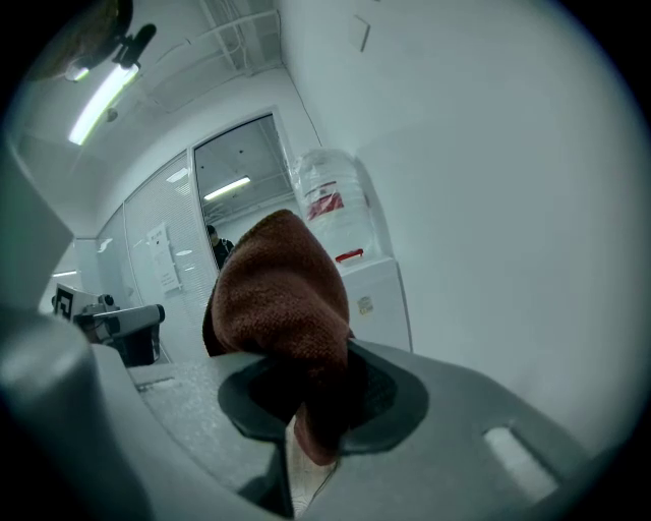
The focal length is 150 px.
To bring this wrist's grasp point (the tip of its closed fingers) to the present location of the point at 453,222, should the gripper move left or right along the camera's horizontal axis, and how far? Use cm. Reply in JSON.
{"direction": "right", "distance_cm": 25.1}

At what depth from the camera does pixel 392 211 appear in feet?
1.494

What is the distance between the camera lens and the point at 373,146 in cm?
40.0

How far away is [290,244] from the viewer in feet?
0.290

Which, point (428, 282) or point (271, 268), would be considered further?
point (428, 282)

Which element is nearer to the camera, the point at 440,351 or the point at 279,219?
the point at 279,219

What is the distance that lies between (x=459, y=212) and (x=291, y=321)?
32.1 centimetres

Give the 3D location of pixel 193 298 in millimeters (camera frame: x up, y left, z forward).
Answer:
(-358, 1257, 1158)

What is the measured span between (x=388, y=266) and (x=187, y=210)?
165.4cm

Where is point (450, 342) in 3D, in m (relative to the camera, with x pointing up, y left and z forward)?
(-0.227, -0.340, 0.330)

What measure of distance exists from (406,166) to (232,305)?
0.424 m

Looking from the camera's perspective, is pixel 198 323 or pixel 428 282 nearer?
pixel 428 282

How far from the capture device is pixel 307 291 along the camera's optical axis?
87mm

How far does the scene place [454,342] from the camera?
1.027 feet

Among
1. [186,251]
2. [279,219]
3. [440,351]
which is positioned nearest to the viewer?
[279,219]

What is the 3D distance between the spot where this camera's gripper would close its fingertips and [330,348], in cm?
3.1

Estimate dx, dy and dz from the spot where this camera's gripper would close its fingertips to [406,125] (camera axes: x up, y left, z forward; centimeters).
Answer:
(34.6, -17.8, 14.0)

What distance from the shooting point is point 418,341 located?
0.503 metres

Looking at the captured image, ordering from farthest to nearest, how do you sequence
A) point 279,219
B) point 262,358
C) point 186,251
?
point 186,251, point 279,219, point 262,358

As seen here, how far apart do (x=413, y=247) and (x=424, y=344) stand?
364mm

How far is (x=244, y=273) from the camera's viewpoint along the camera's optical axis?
3.07 inches

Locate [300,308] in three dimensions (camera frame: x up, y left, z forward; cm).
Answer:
(-2.5, 1.4, 7.8)

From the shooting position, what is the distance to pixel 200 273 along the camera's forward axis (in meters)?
1.145

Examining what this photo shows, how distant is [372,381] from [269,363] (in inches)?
2.06

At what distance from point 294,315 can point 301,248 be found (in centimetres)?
3.9

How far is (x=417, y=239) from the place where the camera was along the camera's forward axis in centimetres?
37.9

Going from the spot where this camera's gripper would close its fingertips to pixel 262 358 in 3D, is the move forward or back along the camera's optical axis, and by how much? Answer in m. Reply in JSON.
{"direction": "back", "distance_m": 0.040}
